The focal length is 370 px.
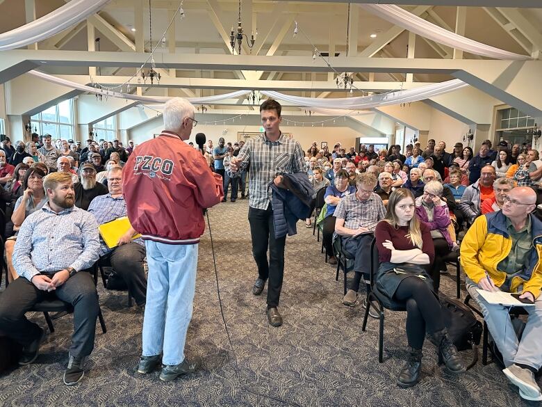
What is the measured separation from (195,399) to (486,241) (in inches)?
75.7

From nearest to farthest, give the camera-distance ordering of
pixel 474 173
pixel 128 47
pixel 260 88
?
pixel 474 173
pixel 128 47
pixel 260 88

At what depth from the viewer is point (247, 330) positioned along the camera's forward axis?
101 inches

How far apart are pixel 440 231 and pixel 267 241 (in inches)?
63.6

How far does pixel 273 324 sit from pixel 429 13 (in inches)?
311

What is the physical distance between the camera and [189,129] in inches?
74.1

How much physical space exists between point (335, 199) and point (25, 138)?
32.6 ft

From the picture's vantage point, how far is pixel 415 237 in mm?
2355

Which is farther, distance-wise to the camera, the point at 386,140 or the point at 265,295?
the point at 386,140

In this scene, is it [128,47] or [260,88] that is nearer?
[128,47]

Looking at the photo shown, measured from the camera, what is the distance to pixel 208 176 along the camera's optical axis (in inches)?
71.4

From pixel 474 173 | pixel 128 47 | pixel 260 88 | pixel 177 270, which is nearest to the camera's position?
pixel 177 270

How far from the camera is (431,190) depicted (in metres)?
3.23

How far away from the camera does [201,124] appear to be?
715 inches

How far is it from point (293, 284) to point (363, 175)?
1.17 meters

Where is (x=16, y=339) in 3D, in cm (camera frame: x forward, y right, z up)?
(205, -142, -75)

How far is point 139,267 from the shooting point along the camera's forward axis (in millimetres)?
2605

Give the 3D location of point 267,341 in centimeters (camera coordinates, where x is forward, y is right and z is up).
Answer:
(243, -2, -91)

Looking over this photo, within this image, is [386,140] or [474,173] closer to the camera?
[474,173]

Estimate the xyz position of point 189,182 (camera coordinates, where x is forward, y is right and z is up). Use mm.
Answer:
(1770, -391, 100)

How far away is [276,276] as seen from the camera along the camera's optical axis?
8.66 feet

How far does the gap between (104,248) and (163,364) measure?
44.8 inches

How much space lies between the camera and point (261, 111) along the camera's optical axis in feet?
8.20
